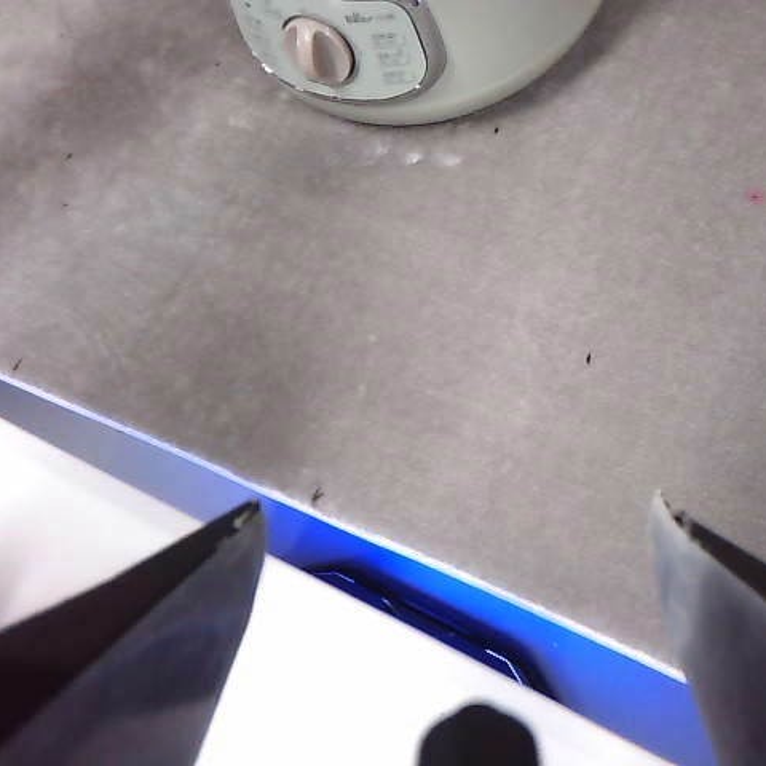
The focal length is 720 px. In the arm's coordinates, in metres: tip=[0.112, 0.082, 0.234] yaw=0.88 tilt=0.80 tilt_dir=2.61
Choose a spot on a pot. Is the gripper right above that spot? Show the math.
Pot: at (489, 48)
Going straight down, the gripper lands at: (540, 631)
Gap right in the image ≈ -0.014 m
Gap up in the image ≈ 0.293 m
Image right, in the arm's axes = (cos(yaw), sin(yaw)) = (cos(0.88), sin(0.88)) = (0.637, 0.771)
Image up, in the arm's axes = (-sin(yaw), cos(yaw)) = (-0.771, 0.637)
Move = gap right * image right + gap up * image up = -0.014 * (0.637, 0.771) + 0.293 * (-0.771, 0.637) = (-0.235, 0.176) m
Goal = tip + move = (0.112, 0.082) + (-0.235, 0.176) = (-0.123, 0.258) m
Distance to move = sqrt((-0.235)^2 + 0.176^2) = 0.294 m
Lined up (within 0.02 m)? 0.294 >= 0.02, so no
